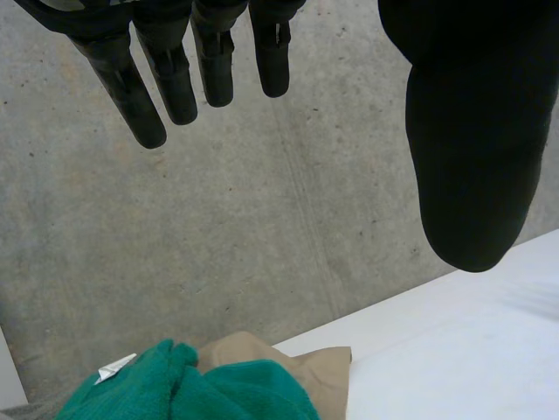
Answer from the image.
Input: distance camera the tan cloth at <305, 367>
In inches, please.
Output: Approx. 19.0 in.
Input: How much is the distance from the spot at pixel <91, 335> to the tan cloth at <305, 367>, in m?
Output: Approx. 0.390 m.
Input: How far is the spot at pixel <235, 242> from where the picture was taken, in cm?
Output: Approx. 66.3 cm.
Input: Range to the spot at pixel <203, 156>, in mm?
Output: Approx. 648 mm.
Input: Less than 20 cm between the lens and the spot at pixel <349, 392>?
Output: No.
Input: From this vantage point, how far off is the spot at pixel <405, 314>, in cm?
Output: Approx. 63.1 cm.
